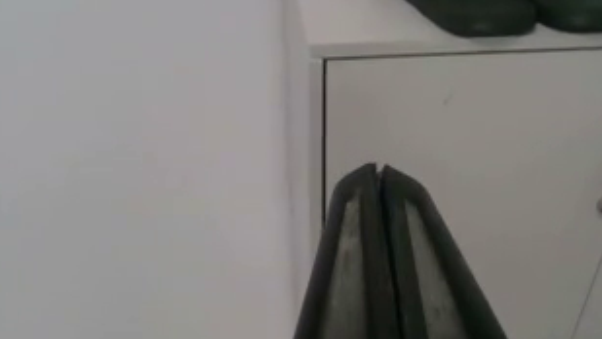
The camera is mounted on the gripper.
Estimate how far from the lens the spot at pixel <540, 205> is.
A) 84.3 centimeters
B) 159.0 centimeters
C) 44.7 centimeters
C
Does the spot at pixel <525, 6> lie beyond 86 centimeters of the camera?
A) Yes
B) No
B
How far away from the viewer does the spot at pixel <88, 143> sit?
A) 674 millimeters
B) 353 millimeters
A
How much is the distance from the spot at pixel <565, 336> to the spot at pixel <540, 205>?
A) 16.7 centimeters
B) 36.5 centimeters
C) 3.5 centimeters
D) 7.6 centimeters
A
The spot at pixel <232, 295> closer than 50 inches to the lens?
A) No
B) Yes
B
